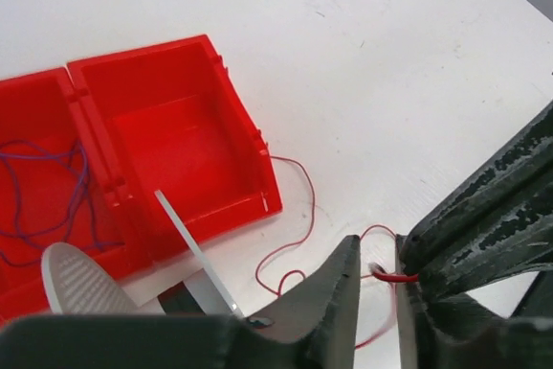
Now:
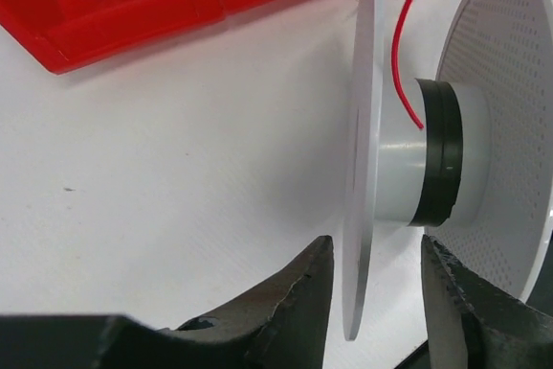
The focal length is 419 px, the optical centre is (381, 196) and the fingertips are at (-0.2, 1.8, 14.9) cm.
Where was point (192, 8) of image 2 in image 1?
[125, 262]
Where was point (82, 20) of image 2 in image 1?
[24, 287]
